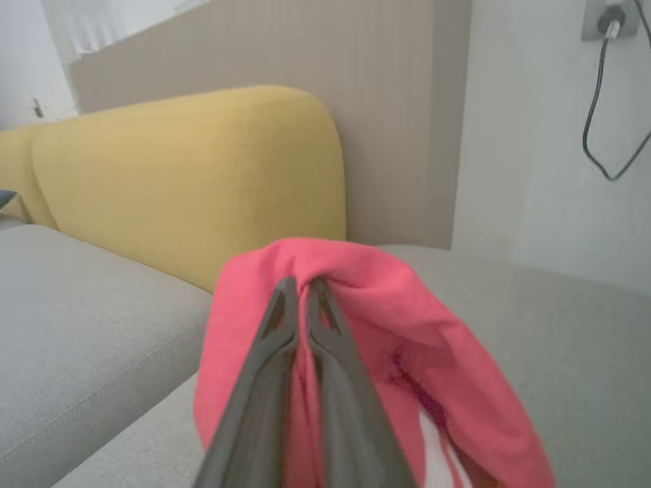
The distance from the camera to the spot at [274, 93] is 0.587 meters.
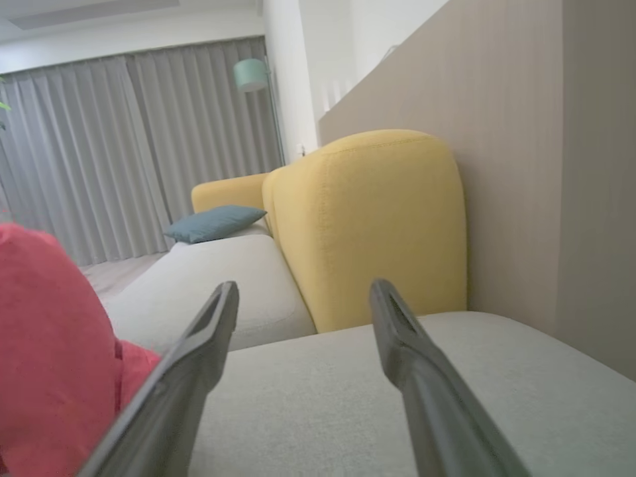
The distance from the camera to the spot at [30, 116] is 3.200 meters.
